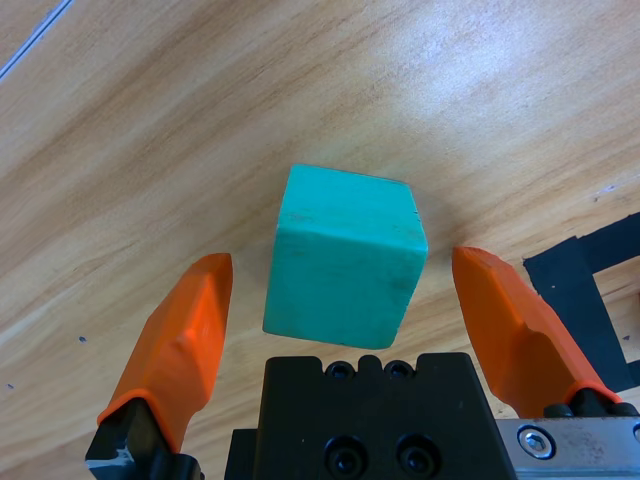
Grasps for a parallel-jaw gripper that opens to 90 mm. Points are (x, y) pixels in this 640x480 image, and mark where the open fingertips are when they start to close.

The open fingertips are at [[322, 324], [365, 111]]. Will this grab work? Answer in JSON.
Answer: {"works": true}

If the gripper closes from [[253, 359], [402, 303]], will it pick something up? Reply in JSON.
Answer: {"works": false, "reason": "slips"}

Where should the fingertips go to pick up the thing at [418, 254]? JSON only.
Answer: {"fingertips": [[229, 224], [446, 247]]}

